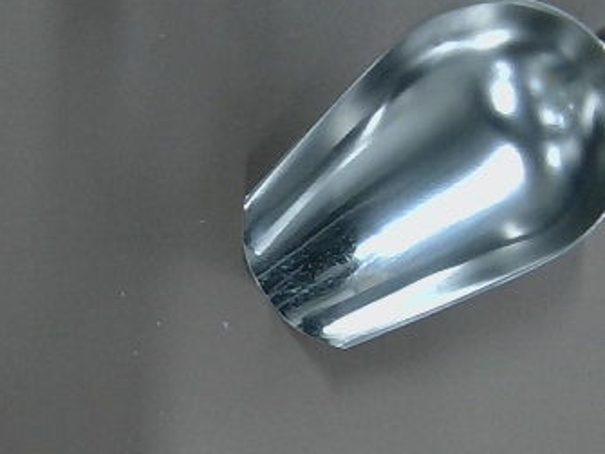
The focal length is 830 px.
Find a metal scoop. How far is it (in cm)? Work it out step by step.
Position in the image: (446, 169)
Endpoints: (490, 1), (595, 225)
Size in the image = sqrt((595 - 490)**2 + (225 - 1)**2) = 247 px
True size ~ 8.9 cm
Distance from the camera = focal length * true size / size in the image = 830 * 8.9 / 247 = 29.9 cm
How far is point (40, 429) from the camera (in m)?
0.34
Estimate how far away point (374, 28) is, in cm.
33.6
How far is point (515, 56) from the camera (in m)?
0.31
